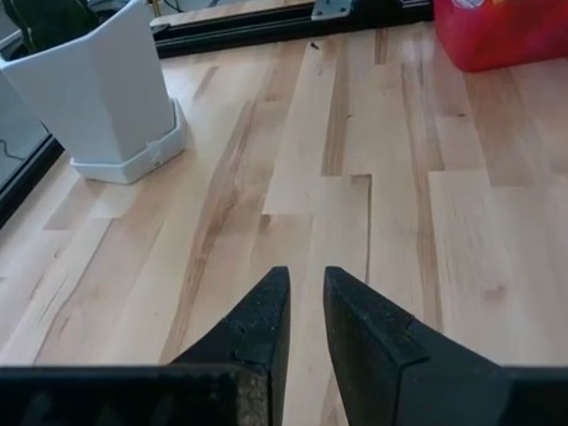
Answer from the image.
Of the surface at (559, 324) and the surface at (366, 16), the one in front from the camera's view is the surface at (559, 324).
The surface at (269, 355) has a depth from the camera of 6.1 centimetres.
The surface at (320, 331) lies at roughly 24.8 centimetres from the camera.
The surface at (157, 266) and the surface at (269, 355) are 27.1 centimetres apart.
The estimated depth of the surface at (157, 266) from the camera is 31.3 centimetres.
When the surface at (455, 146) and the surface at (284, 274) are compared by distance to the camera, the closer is the surface at (284, 274).
